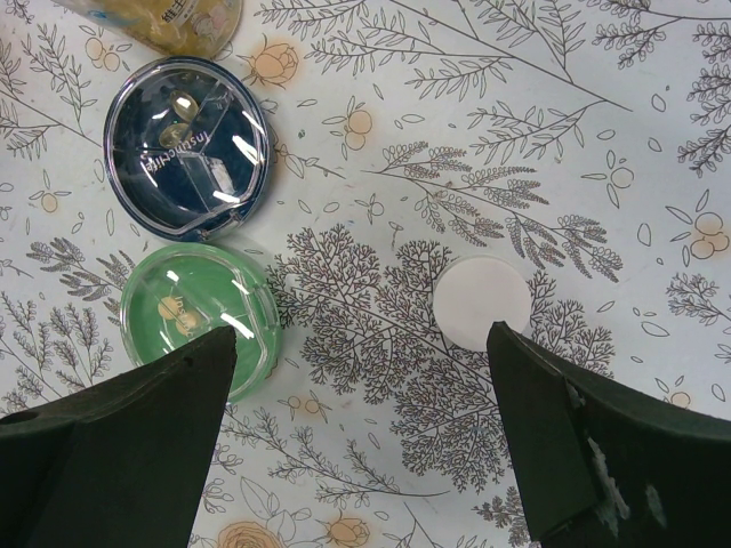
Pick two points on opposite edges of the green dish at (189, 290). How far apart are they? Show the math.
Real size ≈ 7.4 cm
Edge pixels: (126, 286), (280, 343)
Size in the image = √((280 - 126)² + (343 - 286)²) = 164 px
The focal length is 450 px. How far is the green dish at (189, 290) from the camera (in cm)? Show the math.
Depth = focal length · real size / size in the image = 450 · 7.4 / 164 = 20.3 cm
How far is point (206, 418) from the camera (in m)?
0.121
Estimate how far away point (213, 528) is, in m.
0.234
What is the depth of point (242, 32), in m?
0.190
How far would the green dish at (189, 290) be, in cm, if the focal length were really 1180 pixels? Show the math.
Depth = focal length · real size / size in the image = 1180 · 7.4 / 164 = 53.2 cm
